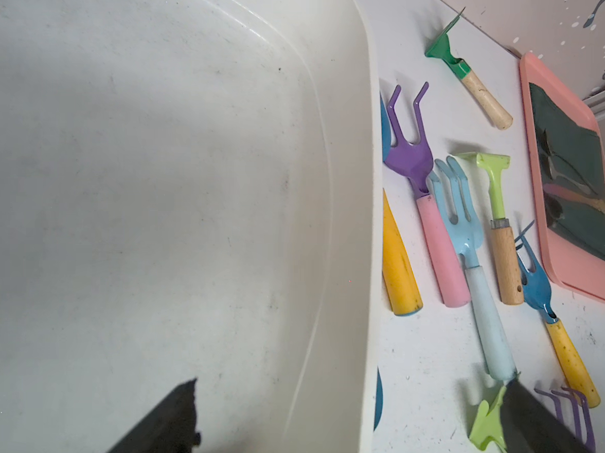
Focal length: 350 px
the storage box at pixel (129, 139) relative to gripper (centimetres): 13.2 left, 2.5 up, 13.9 forward
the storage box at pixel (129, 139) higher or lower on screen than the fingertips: higher
